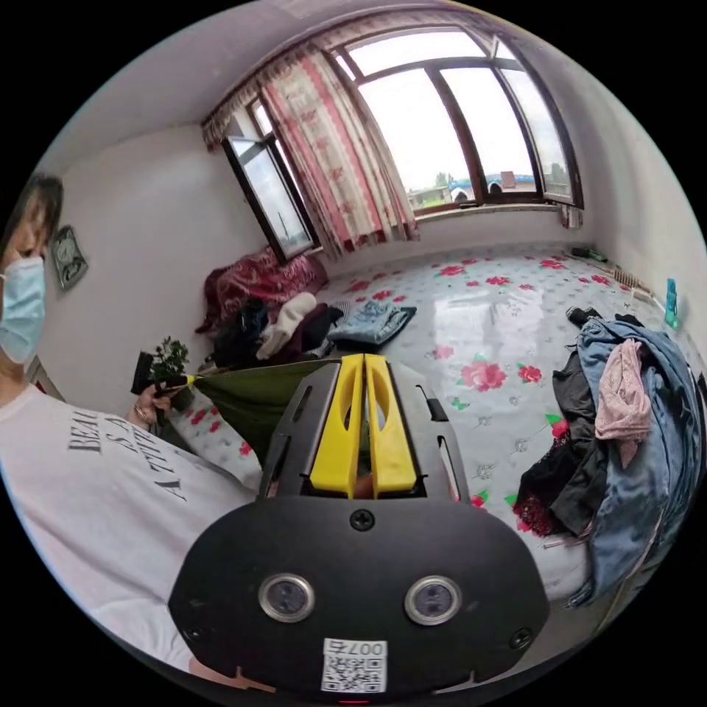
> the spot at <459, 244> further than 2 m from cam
no
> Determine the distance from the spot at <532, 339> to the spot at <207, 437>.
1.42 m
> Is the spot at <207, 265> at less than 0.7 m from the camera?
no
